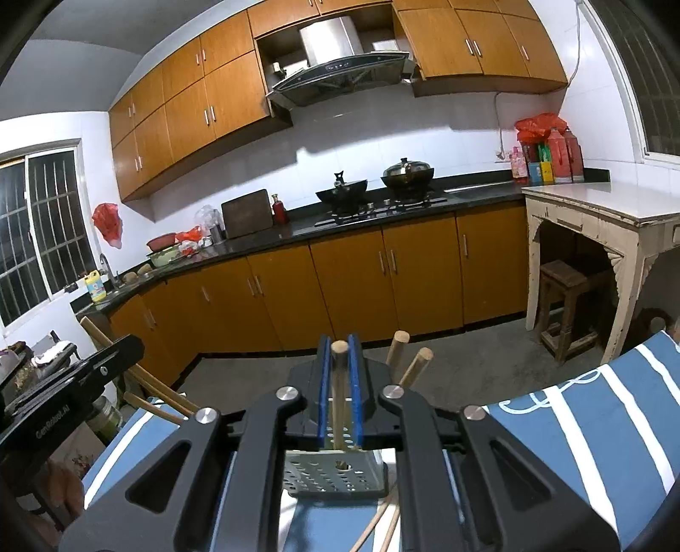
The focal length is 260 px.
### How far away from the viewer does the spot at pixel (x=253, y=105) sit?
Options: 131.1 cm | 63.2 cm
131.1 cm

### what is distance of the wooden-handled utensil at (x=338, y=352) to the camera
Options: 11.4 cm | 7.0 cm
11.4 cm

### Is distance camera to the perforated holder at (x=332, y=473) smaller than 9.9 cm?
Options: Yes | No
No

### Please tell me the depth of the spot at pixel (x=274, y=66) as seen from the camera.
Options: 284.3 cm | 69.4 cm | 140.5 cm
140.5 cm

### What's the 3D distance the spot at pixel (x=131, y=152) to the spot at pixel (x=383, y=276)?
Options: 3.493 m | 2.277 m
2.277 m

